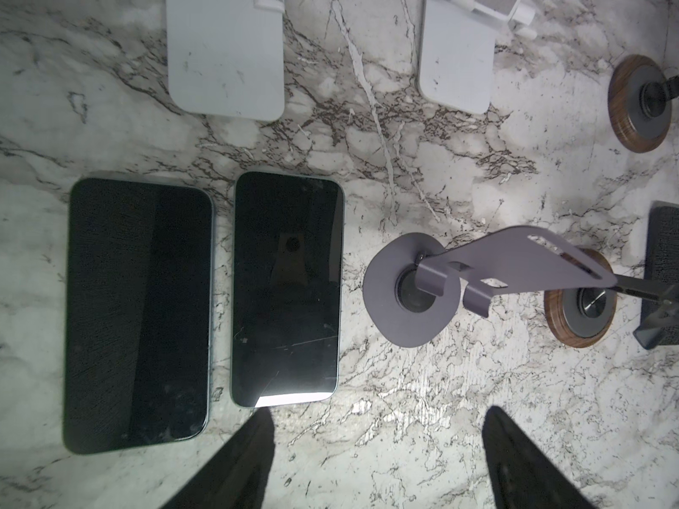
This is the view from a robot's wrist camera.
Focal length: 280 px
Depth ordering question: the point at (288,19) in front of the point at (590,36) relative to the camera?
yep
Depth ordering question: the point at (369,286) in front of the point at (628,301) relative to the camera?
yep
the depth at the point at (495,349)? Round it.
roughly 24 cm
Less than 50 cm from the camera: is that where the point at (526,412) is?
yep
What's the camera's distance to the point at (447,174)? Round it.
roughly 23 cm
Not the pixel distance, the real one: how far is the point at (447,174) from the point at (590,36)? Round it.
roughly 21 cm
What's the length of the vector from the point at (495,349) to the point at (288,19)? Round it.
roughly 29 cm
